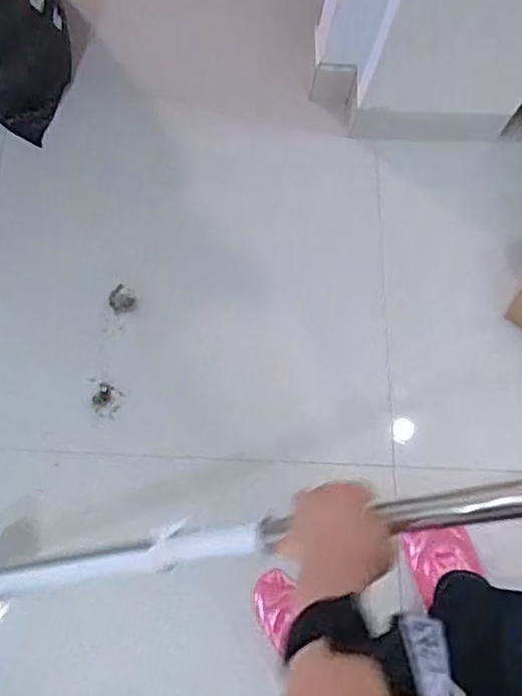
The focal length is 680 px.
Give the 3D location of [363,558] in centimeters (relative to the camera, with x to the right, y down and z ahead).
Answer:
(7.0, 14.5, 48.3)

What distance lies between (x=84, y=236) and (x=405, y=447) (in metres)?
0.726

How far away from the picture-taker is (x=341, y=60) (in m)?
1.336

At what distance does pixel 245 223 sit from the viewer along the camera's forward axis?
137.3 centimetres

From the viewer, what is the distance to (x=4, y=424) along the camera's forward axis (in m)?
1.173

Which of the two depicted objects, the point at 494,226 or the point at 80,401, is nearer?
the point at 80,401

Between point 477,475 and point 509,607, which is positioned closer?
point 509,607

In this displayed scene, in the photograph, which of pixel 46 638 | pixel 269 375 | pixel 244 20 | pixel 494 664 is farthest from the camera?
pixel 244 20

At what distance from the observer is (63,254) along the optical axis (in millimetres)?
1263

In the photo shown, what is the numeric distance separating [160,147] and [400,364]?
64.6 centimetres

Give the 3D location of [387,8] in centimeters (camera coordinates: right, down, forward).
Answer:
(22.7, -61.1, 122.9)

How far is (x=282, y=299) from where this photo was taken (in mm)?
1378

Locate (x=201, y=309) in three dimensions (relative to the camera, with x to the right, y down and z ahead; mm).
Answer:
(-119, -76, 1330)

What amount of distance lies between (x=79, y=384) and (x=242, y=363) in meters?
0.315

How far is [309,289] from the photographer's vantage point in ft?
4.540

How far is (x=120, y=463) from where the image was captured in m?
1.201

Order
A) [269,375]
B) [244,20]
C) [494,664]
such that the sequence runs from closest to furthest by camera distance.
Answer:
[494,664]
[269,375]
[244,20]

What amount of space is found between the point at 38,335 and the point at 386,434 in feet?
2.213

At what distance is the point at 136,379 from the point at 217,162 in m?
0.473

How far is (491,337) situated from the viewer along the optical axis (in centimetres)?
138.8

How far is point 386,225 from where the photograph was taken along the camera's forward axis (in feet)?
4.646

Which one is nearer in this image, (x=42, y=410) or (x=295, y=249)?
(x=42, y=410)

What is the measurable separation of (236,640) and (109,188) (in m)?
0.898
